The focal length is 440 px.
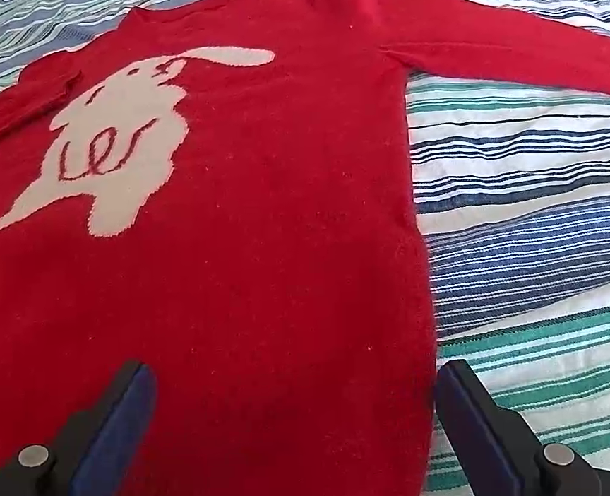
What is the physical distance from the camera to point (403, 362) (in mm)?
126

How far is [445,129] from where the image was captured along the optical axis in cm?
20.8

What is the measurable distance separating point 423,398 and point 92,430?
8.9 cm

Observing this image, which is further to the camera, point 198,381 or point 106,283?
point 106,283

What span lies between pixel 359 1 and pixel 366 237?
232mm

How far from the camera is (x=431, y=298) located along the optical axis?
14.1cm

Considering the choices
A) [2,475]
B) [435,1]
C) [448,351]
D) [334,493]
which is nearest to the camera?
[2,475]

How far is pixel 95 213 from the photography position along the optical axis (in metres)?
0.204

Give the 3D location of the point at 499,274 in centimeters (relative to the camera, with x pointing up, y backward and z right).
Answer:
(-1.0, -15.0, 7.2)

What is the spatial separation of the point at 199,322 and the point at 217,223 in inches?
1.92

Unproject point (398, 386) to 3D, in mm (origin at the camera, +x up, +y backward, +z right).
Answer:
(-41, -122, 28)

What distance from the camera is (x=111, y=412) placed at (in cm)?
8.6

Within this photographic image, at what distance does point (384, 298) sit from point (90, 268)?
0.128 meters

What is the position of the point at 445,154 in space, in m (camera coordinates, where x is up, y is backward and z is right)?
(0.044, -0.196, 0.067)

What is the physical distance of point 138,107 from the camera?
275 mm

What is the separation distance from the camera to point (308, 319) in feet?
0.479

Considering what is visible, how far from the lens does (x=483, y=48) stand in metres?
0.250

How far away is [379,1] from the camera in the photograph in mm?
311

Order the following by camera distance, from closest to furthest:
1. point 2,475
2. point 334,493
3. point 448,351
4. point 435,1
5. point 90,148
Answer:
point 2,475 → point 334,493 → point 448,351 → point 90,148 → point 435,1

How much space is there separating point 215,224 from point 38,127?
0.227 metres

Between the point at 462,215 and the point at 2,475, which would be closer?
the point at 2,475
